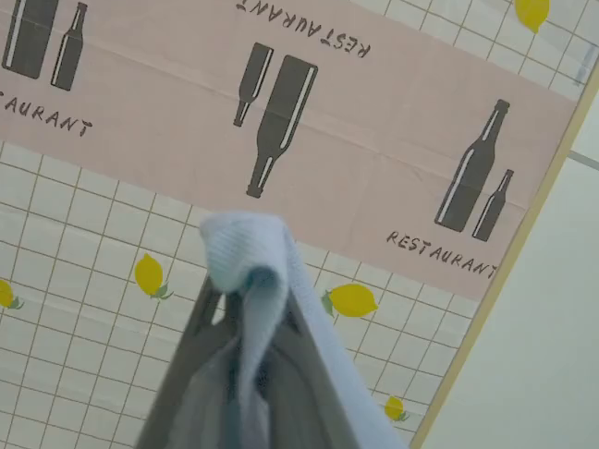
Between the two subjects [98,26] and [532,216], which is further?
[532,216]

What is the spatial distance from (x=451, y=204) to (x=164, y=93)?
406 millimetres

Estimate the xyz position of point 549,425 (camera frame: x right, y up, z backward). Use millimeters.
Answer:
(519, -421, -1005)

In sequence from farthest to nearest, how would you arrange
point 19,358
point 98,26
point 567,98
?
point 567,98 → point 19,358 → point 98,26

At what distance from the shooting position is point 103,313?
1.884 feet

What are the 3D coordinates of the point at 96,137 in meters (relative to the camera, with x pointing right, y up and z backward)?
(-0.247, 0.108, -0.524)

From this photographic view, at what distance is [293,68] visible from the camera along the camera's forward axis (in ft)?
1.84

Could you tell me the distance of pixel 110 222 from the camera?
550mm

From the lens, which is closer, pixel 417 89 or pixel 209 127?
pixel 209 127

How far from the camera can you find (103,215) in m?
0.55

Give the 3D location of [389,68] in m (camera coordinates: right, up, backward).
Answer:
(0.110, 0.194, -0.588)

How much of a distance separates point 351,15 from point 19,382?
2.145ft

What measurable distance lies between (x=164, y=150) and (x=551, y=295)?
78.3cm

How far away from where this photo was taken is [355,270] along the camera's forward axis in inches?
25.10

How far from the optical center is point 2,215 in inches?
20.39

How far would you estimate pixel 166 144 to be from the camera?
54.5 centimetres

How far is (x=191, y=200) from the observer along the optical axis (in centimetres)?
56.8

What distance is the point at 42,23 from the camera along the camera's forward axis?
0.48 m

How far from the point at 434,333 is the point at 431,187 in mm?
214

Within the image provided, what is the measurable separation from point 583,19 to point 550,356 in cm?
63.5

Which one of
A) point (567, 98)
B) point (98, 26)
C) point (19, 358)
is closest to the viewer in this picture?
point (98, 26)

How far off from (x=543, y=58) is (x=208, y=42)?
0.43m
